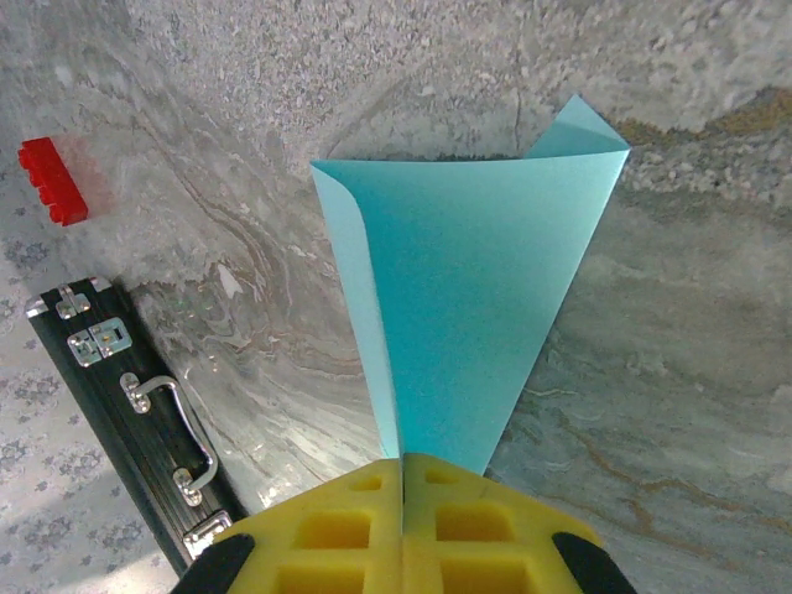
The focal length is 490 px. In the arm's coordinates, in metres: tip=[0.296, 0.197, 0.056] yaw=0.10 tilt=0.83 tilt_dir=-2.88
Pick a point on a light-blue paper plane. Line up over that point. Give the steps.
Light-blue paper plane: at (458, 254)
Where the gripper would land: (518, 386)
Offset right in the image ~ -0.018 m
Offset up in the image ~ 0.030 m
Image right, in the arm's axes = (cos(yaw), sin(yaw)) = (cos(0.10), sin(0.10)) = (0.995, 0.100)
Image up, in the arm's axes = (-sin(yaw), cos(yaw)) = (-0.100, 0.995)
Move = offset right * image right + offset up * image up = -0.018 * (0.995, 0.100) + 0.030 * (-0.100, 0.995) = (-0.021, 0.028) m
New position = tip + move = (0.296, 0.197) + (-0.021, 0.028) = (0.275, 0.225) m
Distance to move = sqrt((-0.021)**2 + 0.028**2) = 0.035 m
Lined up to begin with (within 0.02 m)? 0.035 >= 0.02, so no
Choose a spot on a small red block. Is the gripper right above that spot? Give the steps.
Small red block: at (47, 172)
Where the gripper would land: (518, 386)
Offset right in the image ~ -0.421 m
Offset up in the image ~ -0.034 m (measured in the arm's xy plane; from this camera angle, the point appears above the landing spot)
Image right, in the arm's axes = (cos(yaw), sin(yaw)) = (cos(0.10), sin(0.10)) = (0.995, 0.100)
Image up, in the arm's axes = (-sin(yaw), cos(yaw)) = (-0.100, 0.995)
Move = offset right * image right + offset up * image up = -0.421 * (0.995, 0.100) + (-0.034) * (-0.100, 0.995) = (-0.415, -0.076) m
New position = tip + move = (0.296, 0.197) + (-0.415, -0.076) = (-0.119, 0.121) m
Distance to move = sqrt((-0.415)**2 + (-0.076)**2) = 0.422 m
Lined up (within 0.02 m)? 0.422 >= 0.02, so no
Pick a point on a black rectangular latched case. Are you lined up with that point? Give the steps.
Black rectangular latched case: at (89, 328)
Where the gripper would land: (518, 386)
Offset right in the image ~ -0.358 m
Offset up in the image ~ -0.143 m (measured in the arm's xy plane; from this camera angle, the point appears above the landing spot)
Image right, in the arm's axes = (cos(yaw), sin(yaw)) = (cos(0.10), sin(0.10)) = (0.995, 0.100)
Image up, in the arm's axes = (-sin(yaw), cos(yaw)) = (-0.100, 0.995)
Move = offset right * image right + offset up * image up = -0.358 * (0.995, 0.100) + (-0.143) * (-0.100, 0.995) = (-0.342, -0.178) m
New position = tip + move = (0.296, 0.197) + (-0.342, -0.178) = (-0.046, 0.019) m
Distance to move = sqrt((-0.342)**2 + (-0.178)**2) = 0.386 m
Lined up (within 0.02 m)? 0.386 >= 0.02, so no
